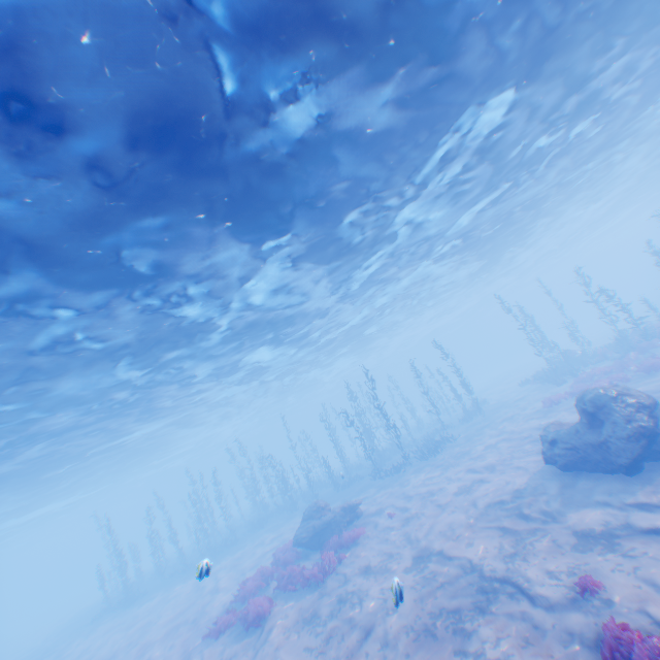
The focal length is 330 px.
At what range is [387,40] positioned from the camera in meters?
8.08

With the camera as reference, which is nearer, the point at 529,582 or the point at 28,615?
the point at 529,582

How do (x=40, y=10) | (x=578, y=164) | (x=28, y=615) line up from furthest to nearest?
1. (x=28, y=615)
2. (x=578, y=164)
3. (x=40, y=10)

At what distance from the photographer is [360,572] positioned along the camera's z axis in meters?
12.4

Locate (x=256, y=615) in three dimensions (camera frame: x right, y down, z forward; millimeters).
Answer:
(-2812, 10875, 12586)

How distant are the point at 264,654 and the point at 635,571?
10486 mm

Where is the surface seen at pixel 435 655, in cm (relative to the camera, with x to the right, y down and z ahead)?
(227, 699, 709)

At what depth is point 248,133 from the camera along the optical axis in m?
8.55

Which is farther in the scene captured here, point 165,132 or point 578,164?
point 578,164

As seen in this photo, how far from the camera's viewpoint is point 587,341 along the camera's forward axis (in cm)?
3147

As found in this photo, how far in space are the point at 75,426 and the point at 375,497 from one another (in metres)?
20.1

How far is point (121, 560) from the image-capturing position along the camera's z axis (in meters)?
28.6

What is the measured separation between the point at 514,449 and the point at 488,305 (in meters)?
68.5

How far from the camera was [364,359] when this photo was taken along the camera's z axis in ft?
197

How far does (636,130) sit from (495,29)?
784 inches

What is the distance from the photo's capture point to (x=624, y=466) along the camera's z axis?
9.70 metres

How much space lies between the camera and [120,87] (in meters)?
6.39

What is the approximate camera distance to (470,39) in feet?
30.1

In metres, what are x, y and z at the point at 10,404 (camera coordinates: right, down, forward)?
(-14.77, 3.46, 15.27)

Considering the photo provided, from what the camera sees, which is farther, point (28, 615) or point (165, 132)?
point (28, 615)

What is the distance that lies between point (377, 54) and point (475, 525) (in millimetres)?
14590

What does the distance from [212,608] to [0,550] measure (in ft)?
245

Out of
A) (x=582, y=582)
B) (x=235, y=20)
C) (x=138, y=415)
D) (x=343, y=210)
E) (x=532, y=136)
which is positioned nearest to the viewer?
(x=235, y=20)
